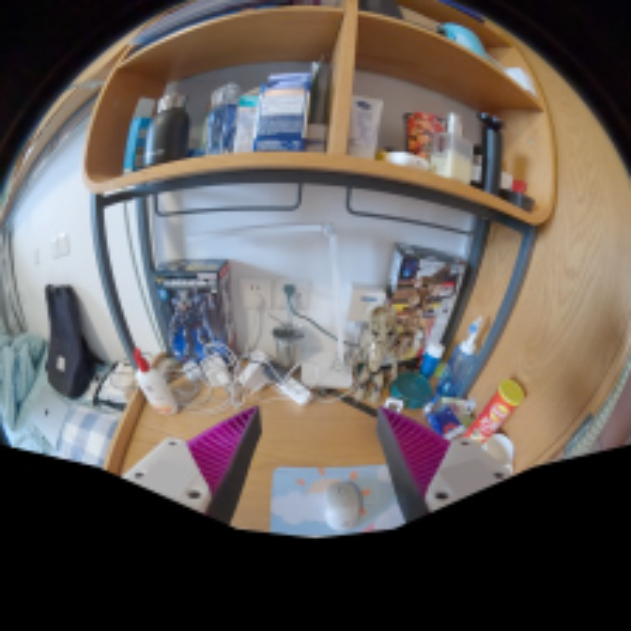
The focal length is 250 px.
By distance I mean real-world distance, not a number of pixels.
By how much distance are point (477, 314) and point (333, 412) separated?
1.571ft

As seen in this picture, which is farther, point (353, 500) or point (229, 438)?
point (353, 500)

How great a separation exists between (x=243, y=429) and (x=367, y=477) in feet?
1.458

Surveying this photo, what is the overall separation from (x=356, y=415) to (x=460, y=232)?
50.1cm

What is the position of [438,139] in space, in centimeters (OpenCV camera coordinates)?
(17.4, -25.0, 24.9)

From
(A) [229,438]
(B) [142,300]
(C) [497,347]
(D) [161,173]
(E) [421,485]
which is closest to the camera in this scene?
(E) [421,485]

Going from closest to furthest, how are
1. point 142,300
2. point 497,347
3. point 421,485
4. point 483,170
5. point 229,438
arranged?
1. point 421,485
2. point 229,438
3. point 483,170
4. point 497,347
5. point 142,300

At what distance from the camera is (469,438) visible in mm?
447

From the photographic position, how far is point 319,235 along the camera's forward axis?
22.51 inches

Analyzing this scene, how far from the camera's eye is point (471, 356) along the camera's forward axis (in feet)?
1.765

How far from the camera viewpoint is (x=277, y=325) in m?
0.695

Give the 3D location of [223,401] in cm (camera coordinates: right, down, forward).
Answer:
(-23.9, 22.5, 58.1)

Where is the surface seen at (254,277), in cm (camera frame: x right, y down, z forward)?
(-15.7, -9.6, 61.7)

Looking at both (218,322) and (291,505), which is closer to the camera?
(291,505)

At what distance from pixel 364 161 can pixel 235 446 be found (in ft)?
0.965

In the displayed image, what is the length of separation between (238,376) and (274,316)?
0.636 feet

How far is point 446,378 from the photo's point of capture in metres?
0.623

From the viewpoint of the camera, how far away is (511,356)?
0.440 meters

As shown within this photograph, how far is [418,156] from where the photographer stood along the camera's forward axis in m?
0.344

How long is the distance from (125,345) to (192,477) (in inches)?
21.38

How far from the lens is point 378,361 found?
1.999 ft

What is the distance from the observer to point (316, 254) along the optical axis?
1.957ft
